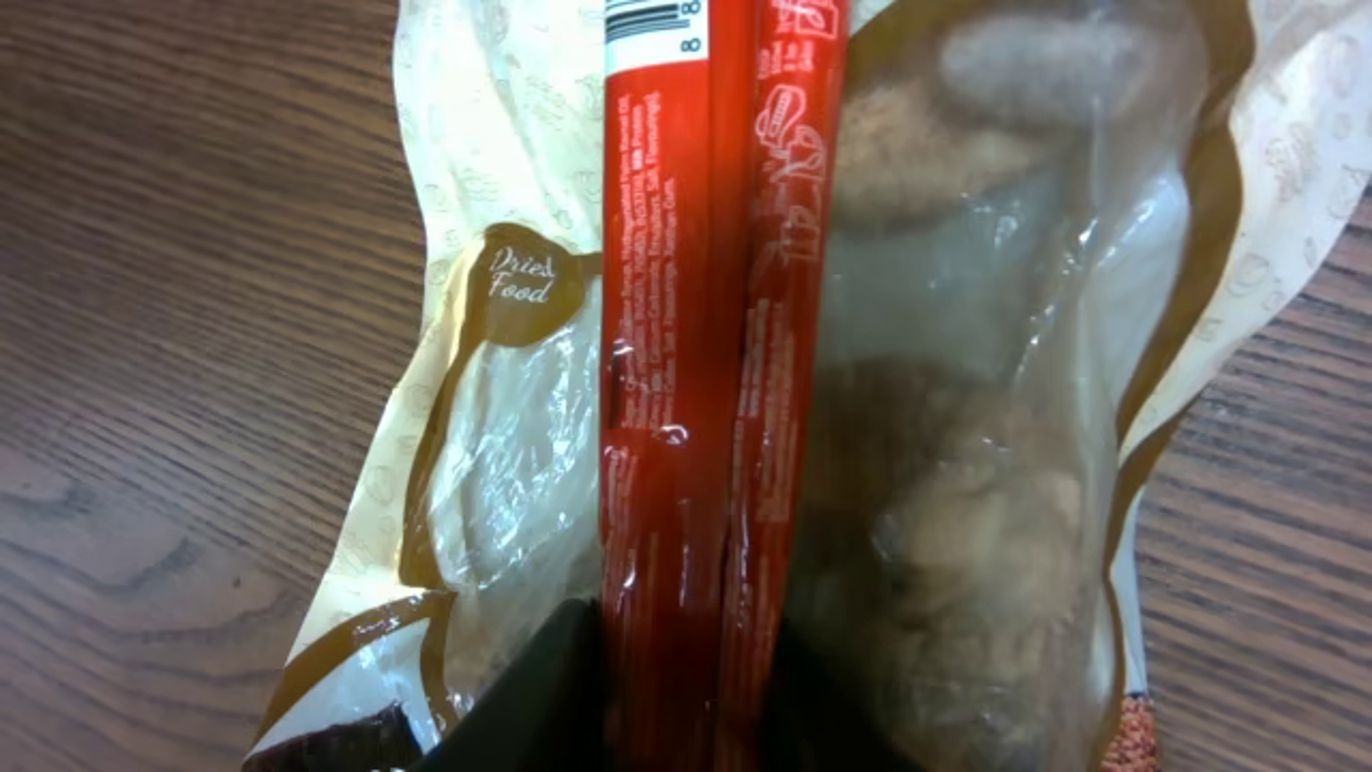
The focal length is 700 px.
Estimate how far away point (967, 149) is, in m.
0.10
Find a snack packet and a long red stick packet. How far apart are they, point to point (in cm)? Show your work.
Snack packet: pixel (1208, 204), depth ≈ 8.7 cm
Long red stick packet: pixel (678, 43), depth ≈ 7.5 cm
Difference in the image plane ≈ 6.9 cm
Depth difference = 8.7 − 7.5 = 1.2 cm
Total distance = √(difference in the image plane² + depth difference²) = √(6.9² + 1.2²) = 7.0 cm
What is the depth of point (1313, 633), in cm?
9.5
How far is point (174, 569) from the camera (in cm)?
16.1
